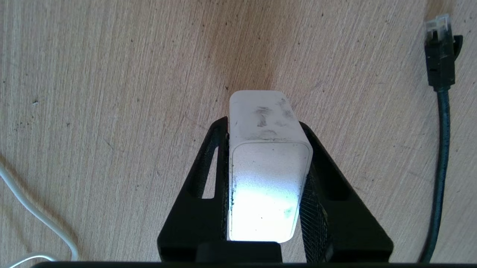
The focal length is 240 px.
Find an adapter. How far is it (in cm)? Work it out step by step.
Pixel: (266, 163)
Endpoints: (228, 166), (310, 167)
Span in the image = √((310 - 228)² + (167 - 166)²) = 82 px
Real span ≈ 3.2 cm
Depth = focal length × real span / span in the image = 240 × 3.2 / 82 = 9.4 cm
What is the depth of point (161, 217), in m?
0.17
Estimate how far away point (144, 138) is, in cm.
15.0
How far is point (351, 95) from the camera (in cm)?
15.1
